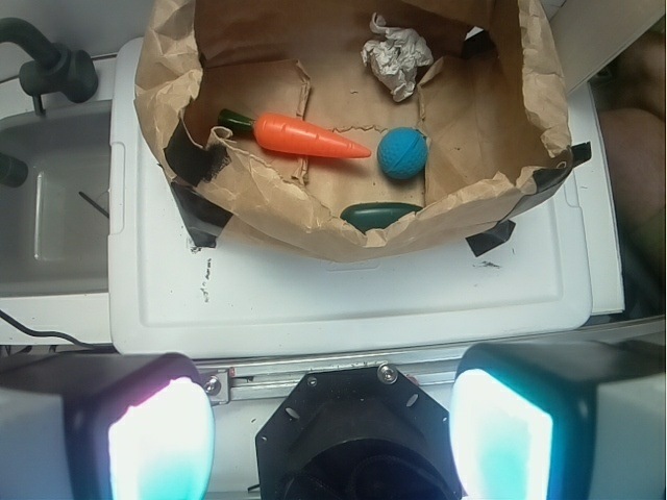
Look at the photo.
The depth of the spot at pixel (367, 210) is 0.265 m.
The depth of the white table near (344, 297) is 0.282 m.
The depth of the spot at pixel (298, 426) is 0.261 m.
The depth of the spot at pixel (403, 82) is 0.269 m.
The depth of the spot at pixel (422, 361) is 0.280 m.
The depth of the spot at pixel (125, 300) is 0.286 m.
